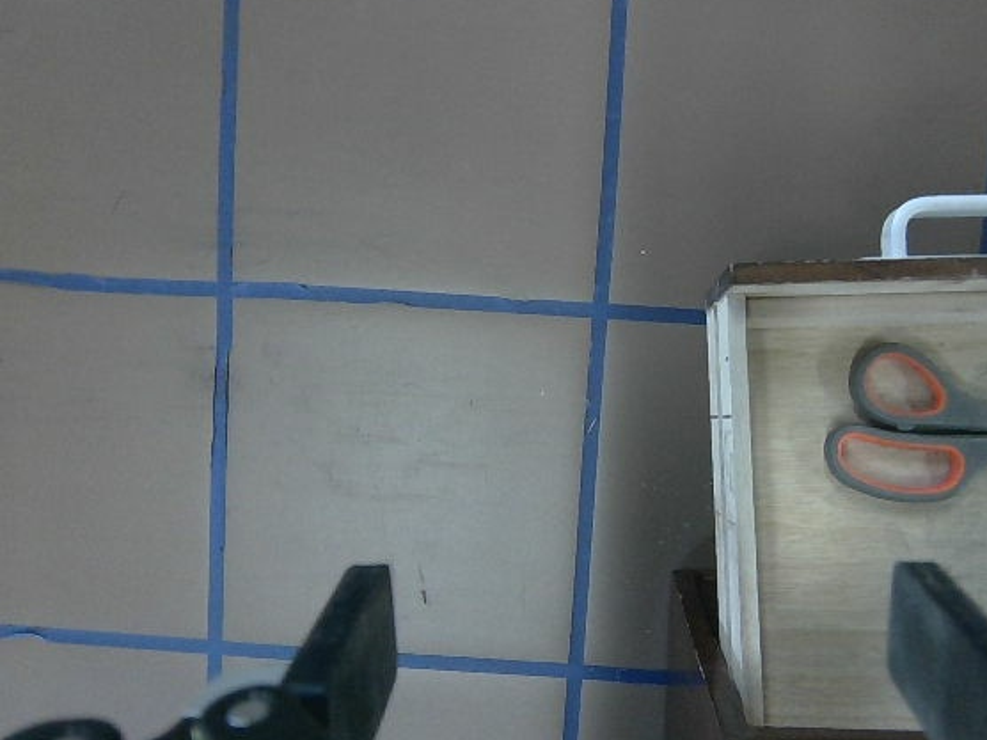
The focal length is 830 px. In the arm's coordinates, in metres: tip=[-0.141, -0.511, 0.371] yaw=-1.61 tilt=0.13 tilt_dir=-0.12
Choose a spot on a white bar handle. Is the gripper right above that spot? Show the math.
White bar handle: at (961, 203)
Where the gripper would land: (608, 385)
Offset right in the picture ≈ 0.165 m
Offset up in the picture ≈ 0.096 m
Picture right, in the arm's axes = (cos(yaw), sin(yaw)) = (cos(-1.61), sin(-1.61)) = (-0.039, -0.999)
Picture up, in the arm's axes = (-sin(yaw), cos(yaw)) = (0.999, -0.039)
Move = offset right · picture right + offset up · picture up = 0.165 · (-0.039, -0.999) + 0.096 · (0.999, -0.039) = (0.089, -0.169) m
Target = tip + move = (-0.141, -0.511) + (0.089, -0.169) = (-0.052, -0.680) m
Distance to move = √(0.089² + (-0.169)²) = 0.191 m
Lined up (within 0.02 m)? 0.191 ≥ 0.02, so no
